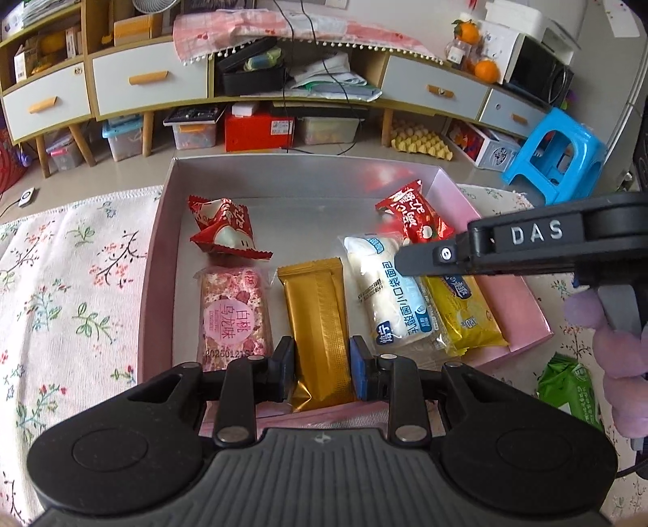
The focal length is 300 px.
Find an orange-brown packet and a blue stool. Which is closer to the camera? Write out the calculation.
Orange-brown packet: at (314, 286), depth: about 16.4 cm
Blue stool: at (559, 187), depth: about 91.0 cm
Compare the depths: 16.4 < 91.0
Answer: orange-brown packet
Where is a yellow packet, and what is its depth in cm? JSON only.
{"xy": [471, 324], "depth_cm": 18.0}
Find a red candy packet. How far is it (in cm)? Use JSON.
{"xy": [223, 222], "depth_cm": 18.1}
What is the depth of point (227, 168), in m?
0.23
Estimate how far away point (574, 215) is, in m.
0.07
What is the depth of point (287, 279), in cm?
16.7
